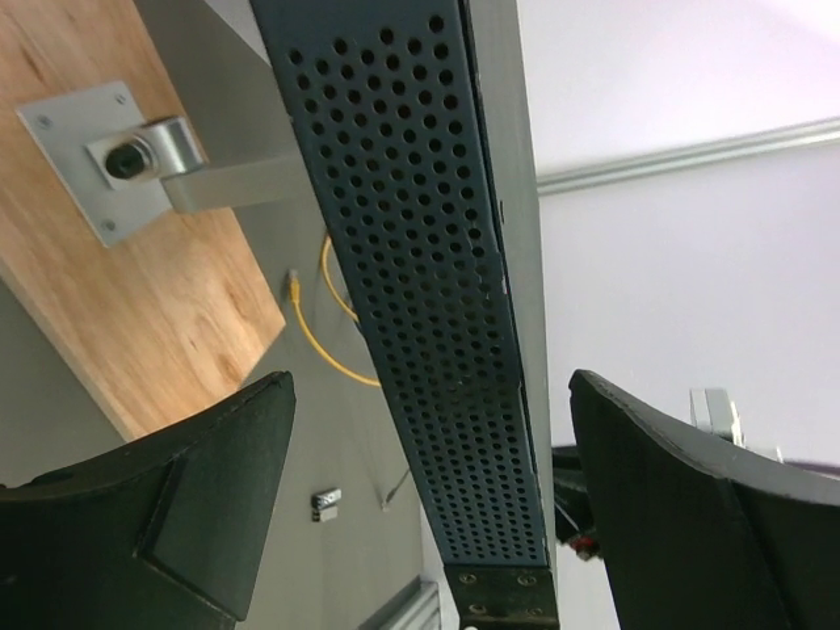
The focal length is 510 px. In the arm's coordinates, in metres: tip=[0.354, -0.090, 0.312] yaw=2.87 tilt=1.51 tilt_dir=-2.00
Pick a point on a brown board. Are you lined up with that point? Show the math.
Brown board: pixel (162, 320)
Going straight down, the gripper lands at: (430, 381)
Error right in the picture ≈ 0.123 m (as if seen from straight overhead; perspective puts the point's pixel left of the landing spot)
Error up in the picture ≈ 0.143 m
Picture right, in the arm's axes = (cos(yaw), sin(yaw)) = (cos(2.87), sin(2.87)) = (-0.963, 0.268)
Picture up, in the arm's axes = (-sin(yaw), cos(yaw)) = (-0.268, -0.963)
Move = error right * picture right + error up * picture up = 0.123 * (-0.963, 0.268) + 0.143 * (-0.268, -0.963) = (-0.157, -0.105) m
Target = tip + move = (0.354, -0.090) + (-0.157, -0.105) = (0.197, -0.195) m
Length of the move = sqrt((-0.157)^2 + (-0.105)^2) = 0.189 m
Lined up (within 0.02 m)? 0.189 >= 0.02, so no
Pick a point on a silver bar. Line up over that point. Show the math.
Silver bar: pixel (276, 177)
Going straight down, the gripper lands at: (430, 381)
Error right in the picture ≈ 0.070 m (as if seen from straight overhead; perspective puts the point's pixel left of the landing spot)
Error up in the picture ≈ 0.201 m
Picture right, in the arm's axes = (cos(yaw), sin(yaw)) = (cos(2.87), sin(2.87)) = (-0.963, 0.268)
Picture up, in the arm's axes = (-sin(yaw), cos(yaw)) = (-0.268, -0.963)
Move = error right * picture right + error up * picture up = 0.070 * (-0.963, 0.268) + 0.201 * (-0.268, -0.963) = (-0.121, -0.175) m
Target = tip + move = (0.354, -0.090) + (-0.121, -0.175) = (0.233, -0.265) m
Length of the move = sqrt((-0.121)^2 + (-0.175)^2) = 0.213 m
Lined up before moving (within 0.02 m)? 0.213 >= 0.02, so no
